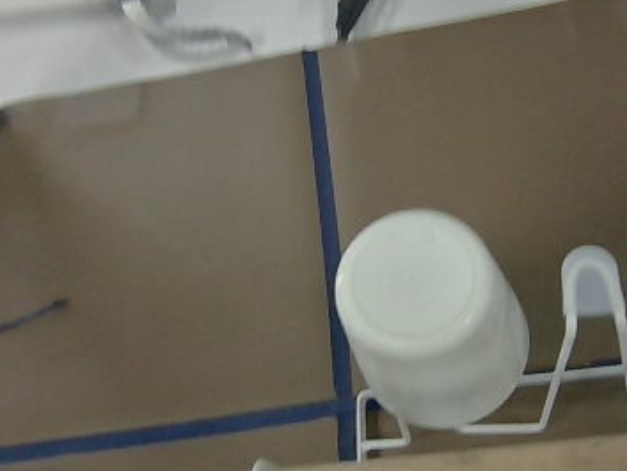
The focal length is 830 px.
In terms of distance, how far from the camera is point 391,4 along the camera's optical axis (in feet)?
2.068

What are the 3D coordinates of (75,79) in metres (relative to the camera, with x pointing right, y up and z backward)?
(-0.187, 0.124, -0.685)

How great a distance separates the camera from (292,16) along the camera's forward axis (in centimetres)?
65.1

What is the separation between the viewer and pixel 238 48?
0.649 metres

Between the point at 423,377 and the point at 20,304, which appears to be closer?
the point at 423,377

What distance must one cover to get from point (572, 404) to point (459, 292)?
15.8 centimetres

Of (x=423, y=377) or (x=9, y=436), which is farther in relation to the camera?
(x=9, y=436)

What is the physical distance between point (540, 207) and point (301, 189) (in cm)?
14.4

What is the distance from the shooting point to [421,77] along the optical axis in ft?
1.673

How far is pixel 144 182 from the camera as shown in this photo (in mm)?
536

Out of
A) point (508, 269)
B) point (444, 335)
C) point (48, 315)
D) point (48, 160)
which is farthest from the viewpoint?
point (48, 160)

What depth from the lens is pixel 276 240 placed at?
49.5 centimetres

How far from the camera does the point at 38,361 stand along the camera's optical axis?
50.7 centimetres

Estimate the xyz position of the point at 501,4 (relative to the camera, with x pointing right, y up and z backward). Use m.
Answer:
(0.140, 0.172, -0.605)

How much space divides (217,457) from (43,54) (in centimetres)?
40.1

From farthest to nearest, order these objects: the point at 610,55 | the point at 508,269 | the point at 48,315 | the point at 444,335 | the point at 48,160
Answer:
the point at 48,160 > the point at 48,315 > the point at 610,55 > the point at 508,269 > the point at 444,335

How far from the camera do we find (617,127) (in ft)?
1.516

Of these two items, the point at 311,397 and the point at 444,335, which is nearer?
the point at 444,335

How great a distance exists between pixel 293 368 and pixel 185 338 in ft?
0.225

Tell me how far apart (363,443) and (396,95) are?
0.697 ft

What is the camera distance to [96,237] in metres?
0.529

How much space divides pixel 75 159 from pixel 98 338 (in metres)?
0.125

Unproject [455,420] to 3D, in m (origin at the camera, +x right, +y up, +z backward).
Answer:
(0.057, -0.075, -0.329)
